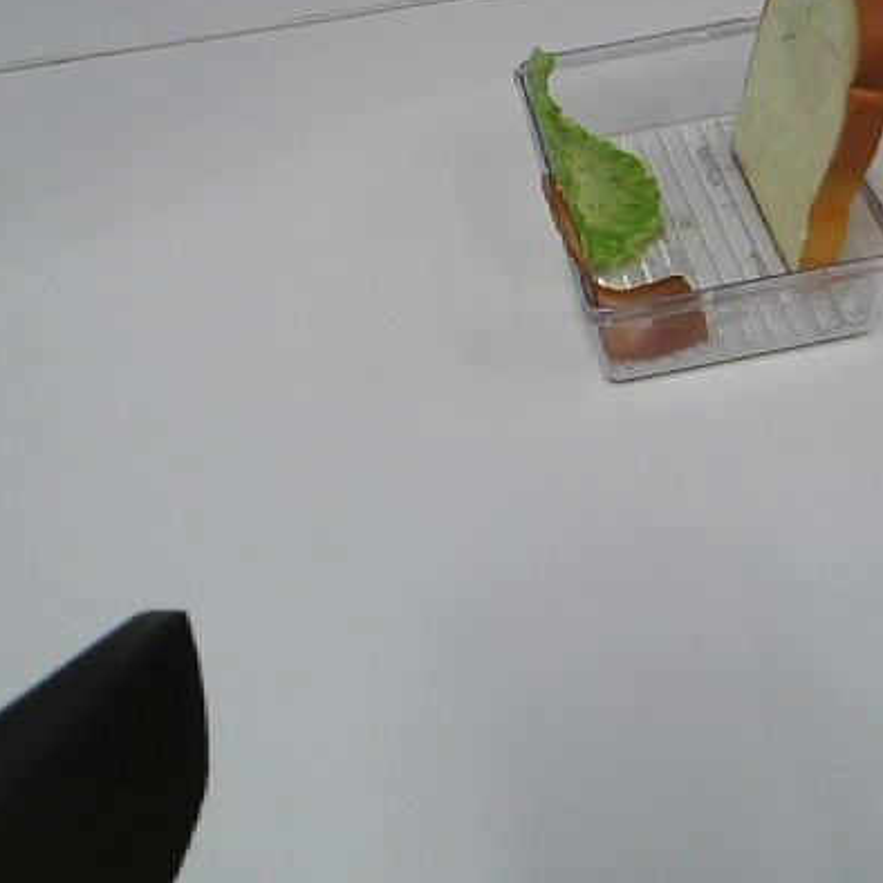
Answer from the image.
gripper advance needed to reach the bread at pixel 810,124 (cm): 37.9
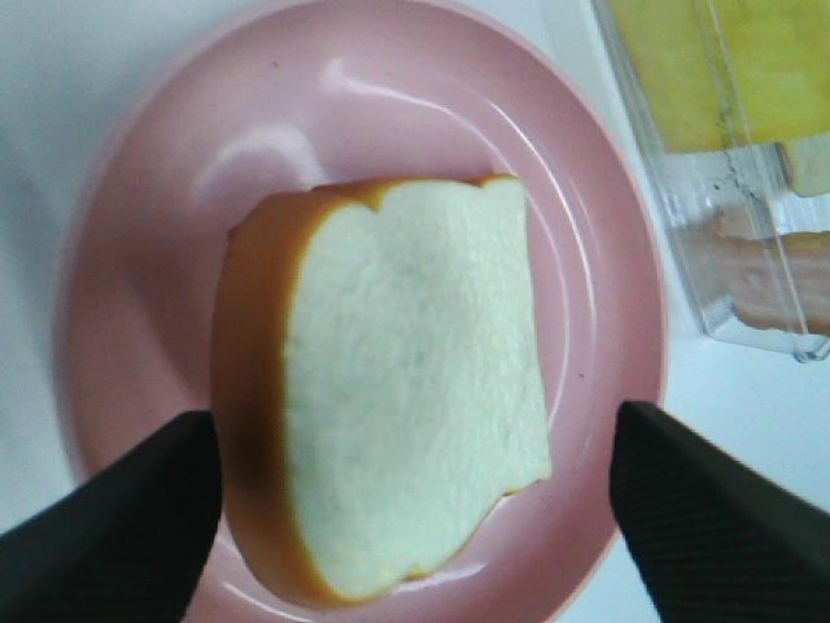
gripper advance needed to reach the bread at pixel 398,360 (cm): 3.4
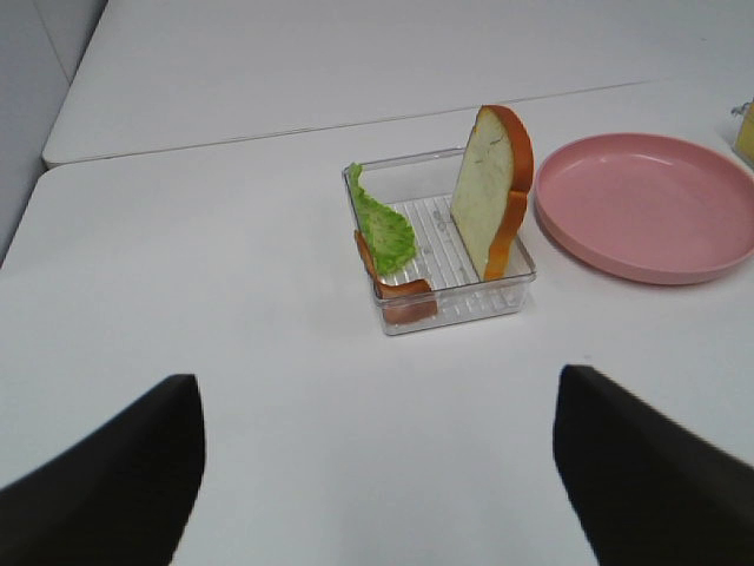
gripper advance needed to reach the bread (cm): 37.6
